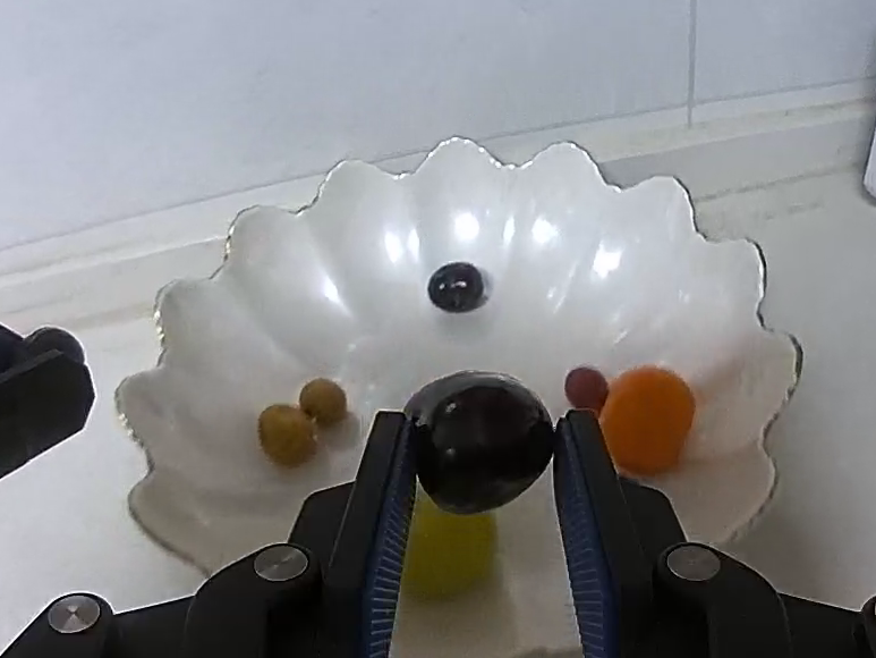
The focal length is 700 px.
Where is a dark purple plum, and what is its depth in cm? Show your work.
Pixel: (482, 441)
Edges: (473, 373), (495, 509)
Size in pixels = sqrt((495 - 473)**2 + (509 - 373)**2) = 138 px
Actual size ~ 2.5 cm
Distance from the camera = focal length * actual size / size in pixels = 700 * 2.5 / 138 = 12.7 cm
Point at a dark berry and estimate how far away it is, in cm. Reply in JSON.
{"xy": [457, 286], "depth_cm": 36.6}
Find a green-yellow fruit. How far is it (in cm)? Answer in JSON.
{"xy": [445, 553], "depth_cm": 23.6}
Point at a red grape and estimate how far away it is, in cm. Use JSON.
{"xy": [584, 385], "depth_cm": 31.4}
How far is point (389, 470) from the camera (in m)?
0.10
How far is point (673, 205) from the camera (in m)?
0.34
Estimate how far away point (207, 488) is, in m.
0.27
